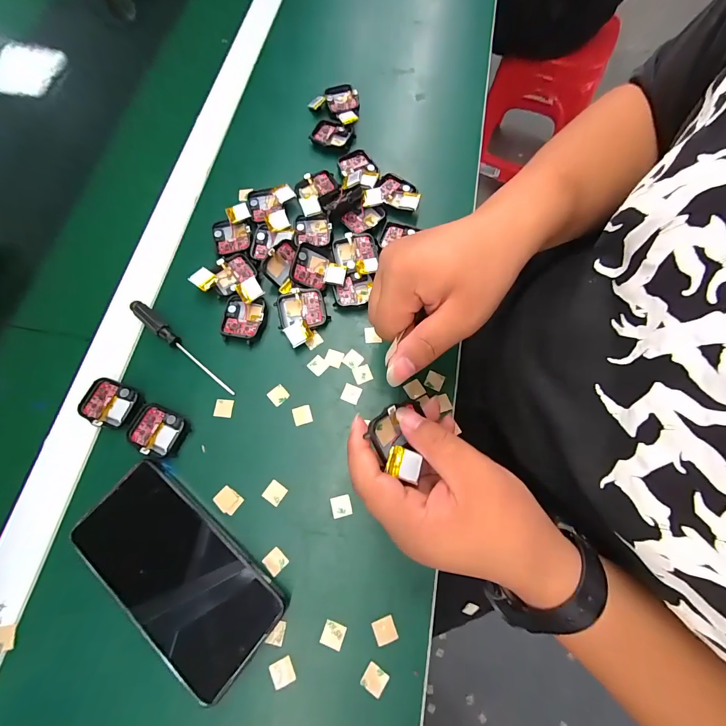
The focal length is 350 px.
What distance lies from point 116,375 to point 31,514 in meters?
0.12

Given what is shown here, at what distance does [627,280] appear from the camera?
0.774ft

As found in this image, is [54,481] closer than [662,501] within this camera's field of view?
No

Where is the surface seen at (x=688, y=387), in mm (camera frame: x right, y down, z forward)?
(175, 13, 186)

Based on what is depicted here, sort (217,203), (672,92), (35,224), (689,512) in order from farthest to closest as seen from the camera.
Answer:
(35,224), (217,203), (672,92), (689,512)

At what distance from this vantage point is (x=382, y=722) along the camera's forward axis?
0.763 ft

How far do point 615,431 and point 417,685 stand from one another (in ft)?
0.71

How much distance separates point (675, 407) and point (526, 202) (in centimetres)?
15.5

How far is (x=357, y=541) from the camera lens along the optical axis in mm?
270

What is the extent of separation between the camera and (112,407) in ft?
0.98

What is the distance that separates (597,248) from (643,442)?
0.480ft

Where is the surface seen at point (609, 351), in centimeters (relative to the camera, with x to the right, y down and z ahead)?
(17.5, -0.8, 24.7)

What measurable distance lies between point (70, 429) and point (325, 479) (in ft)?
0.71

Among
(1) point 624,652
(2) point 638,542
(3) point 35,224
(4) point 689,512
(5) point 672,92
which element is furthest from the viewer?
(3) point 35,224

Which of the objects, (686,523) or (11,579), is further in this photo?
(11,579)

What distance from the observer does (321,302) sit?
328 millimetres

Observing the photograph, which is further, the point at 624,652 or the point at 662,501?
the point at 624,652

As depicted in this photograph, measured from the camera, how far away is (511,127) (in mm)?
1331

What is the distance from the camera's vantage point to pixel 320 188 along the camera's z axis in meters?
0.37

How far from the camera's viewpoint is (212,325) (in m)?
0.33

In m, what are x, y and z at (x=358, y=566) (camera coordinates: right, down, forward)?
(-0.004, 0.156, 0.266)

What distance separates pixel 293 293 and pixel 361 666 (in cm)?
29.6

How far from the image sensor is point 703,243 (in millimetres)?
184
